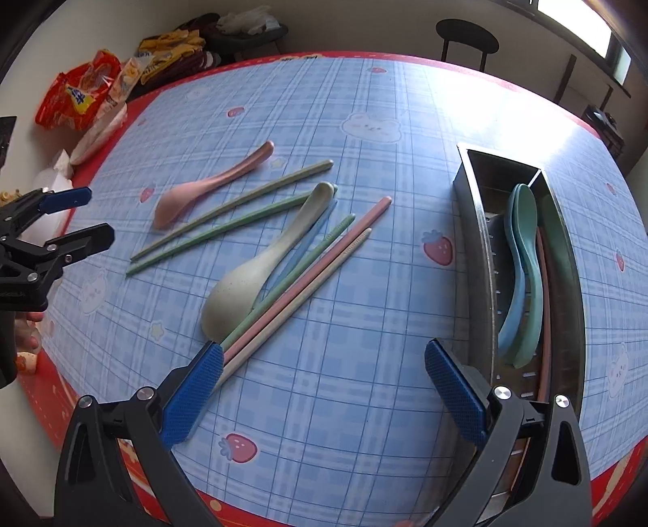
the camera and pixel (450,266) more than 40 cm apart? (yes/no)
No.
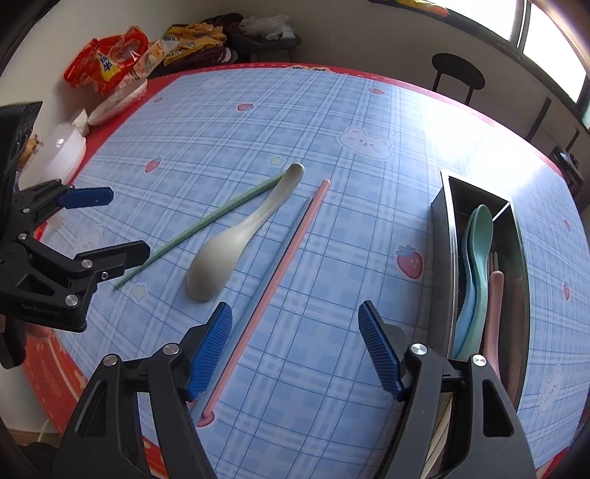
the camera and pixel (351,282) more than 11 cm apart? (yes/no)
Yes.
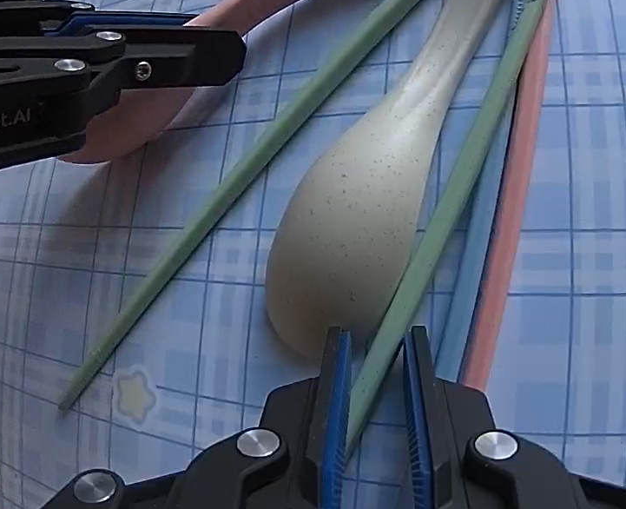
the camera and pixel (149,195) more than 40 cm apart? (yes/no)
No.
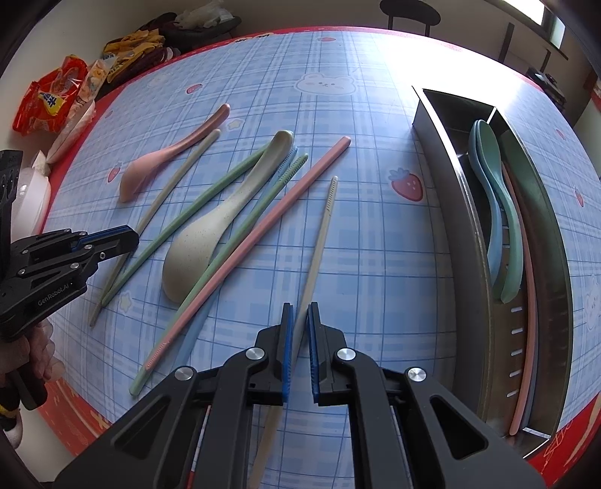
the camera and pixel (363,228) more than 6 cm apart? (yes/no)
Yes.
